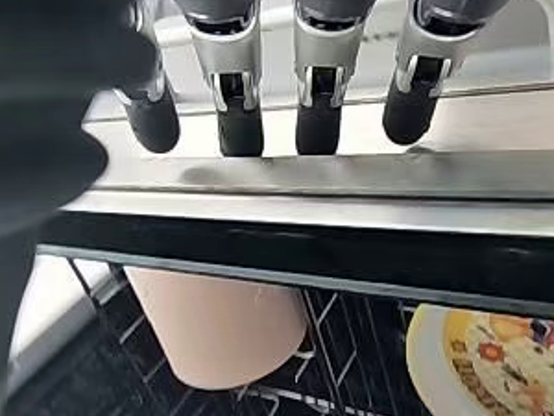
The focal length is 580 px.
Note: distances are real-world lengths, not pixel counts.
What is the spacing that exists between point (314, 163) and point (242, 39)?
3.4 cm

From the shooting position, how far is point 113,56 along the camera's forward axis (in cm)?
6.3

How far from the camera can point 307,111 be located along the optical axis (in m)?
0.16

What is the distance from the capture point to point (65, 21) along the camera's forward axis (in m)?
0.05

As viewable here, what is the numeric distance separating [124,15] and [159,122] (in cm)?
9.8

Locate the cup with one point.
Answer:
(220, 322)

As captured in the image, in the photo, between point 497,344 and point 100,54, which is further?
point 497,344

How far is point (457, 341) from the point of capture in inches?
12.78

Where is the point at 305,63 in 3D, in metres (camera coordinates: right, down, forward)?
(0.007, -0.035, 0.146)

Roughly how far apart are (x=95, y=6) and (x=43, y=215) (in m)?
0.02

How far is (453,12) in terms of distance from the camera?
4.58 inches

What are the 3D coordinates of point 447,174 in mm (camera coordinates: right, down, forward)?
(36, -7, 123)

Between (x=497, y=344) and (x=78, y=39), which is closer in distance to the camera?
(x=78, y=39)

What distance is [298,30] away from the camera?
0.13 metres

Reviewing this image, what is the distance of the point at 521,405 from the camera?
12.56 inches

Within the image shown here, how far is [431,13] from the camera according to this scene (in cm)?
12.0

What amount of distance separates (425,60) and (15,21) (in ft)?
0.35
